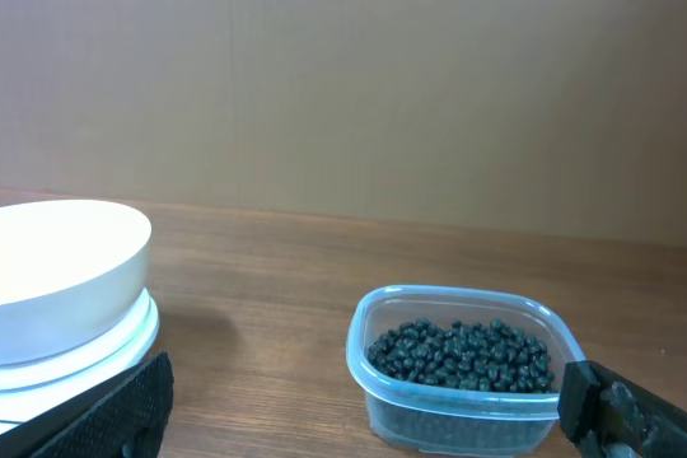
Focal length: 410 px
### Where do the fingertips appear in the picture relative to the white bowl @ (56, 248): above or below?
Below

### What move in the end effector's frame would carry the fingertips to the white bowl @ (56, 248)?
29.3cm to the left, 10.2cm down, 25.9cm forward

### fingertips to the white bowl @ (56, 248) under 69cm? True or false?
True

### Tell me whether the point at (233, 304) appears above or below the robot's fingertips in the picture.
Above

